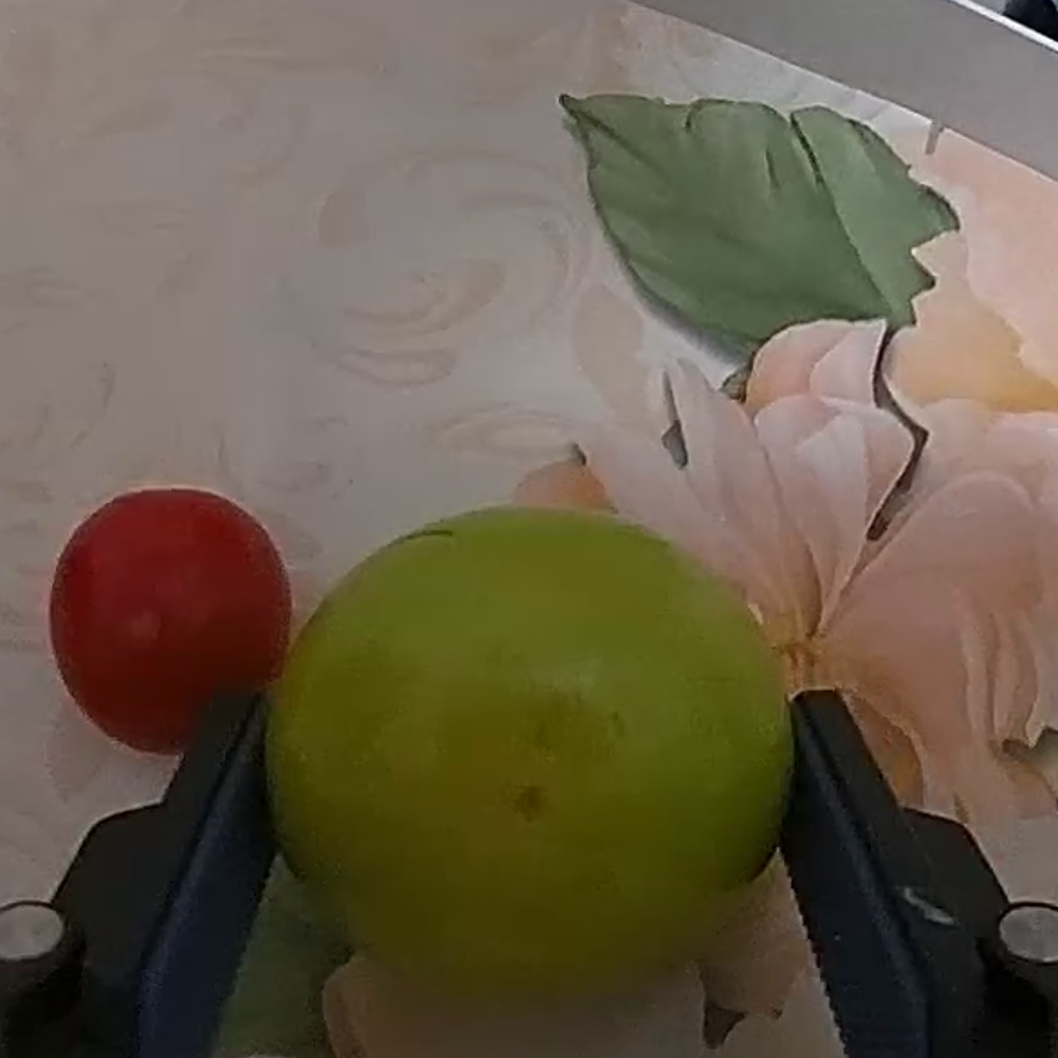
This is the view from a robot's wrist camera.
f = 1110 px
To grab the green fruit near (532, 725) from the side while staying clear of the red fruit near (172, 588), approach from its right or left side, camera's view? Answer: right
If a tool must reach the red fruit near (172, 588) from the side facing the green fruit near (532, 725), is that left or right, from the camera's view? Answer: right
